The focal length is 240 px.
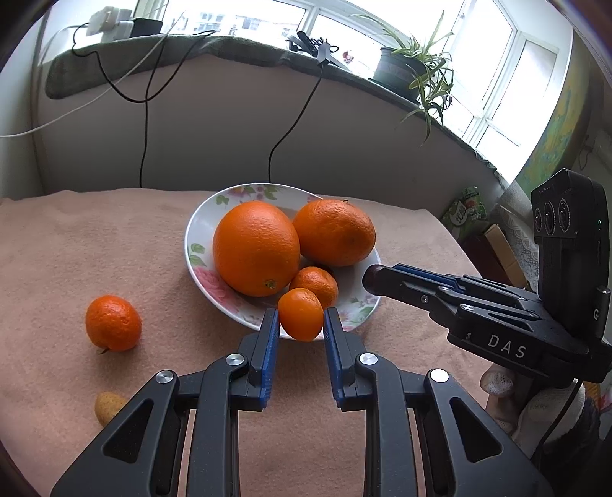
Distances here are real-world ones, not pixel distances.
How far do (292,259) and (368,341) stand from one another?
10.1cm

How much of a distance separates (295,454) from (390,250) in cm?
26.2

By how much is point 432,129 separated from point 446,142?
83 mm

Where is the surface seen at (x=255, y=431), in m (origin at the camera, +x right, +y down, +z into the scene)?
(-0.029, 0.112, 0.115)

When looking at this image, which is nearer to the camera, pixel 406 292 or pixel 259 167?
pixel 406 292

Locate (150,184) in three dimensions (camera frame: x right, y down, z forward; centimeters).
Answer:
(-26.8, -12.4, 34.3)

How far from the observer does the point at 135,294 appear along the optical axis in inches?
5.86

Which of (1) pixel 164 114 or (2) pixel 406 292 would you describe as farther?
(1) pixel 164 114

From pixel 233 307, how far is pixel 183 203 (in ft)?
0.51

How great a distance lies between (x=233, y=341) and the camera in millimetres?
157

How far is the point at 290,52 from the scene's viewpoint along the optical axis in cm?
26.8

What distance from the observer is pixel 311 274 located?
6.39 inches

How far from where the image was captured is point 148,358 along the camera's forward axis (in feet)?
0.41

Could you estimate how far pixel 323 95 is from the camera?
0.34m

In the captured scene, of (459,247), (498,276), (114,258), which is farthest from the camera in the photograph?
(498,276)

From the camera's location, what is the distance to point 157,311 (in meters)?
0.15

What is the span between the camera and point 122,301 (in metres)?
0.12
